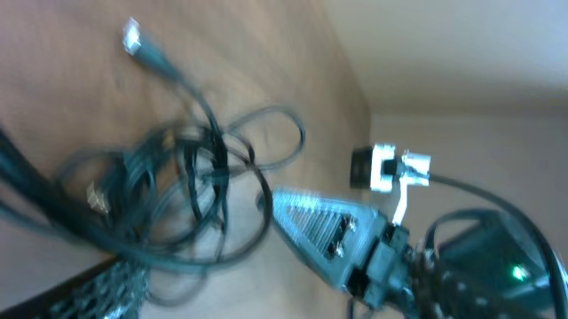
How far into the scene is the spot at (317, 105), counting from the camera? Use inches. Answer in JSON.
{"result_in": 21.6}
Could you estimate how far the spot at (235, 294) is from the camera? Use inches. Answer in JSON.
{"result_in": 13.9}
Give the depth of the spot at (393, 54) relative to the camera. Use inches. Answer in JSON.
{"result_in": 26.5}
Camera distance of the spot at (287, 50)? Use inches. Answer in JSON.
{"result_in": 16.8}
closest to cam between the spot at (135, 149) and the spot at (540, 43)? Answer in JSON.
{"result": "spot at (135, 149)"}
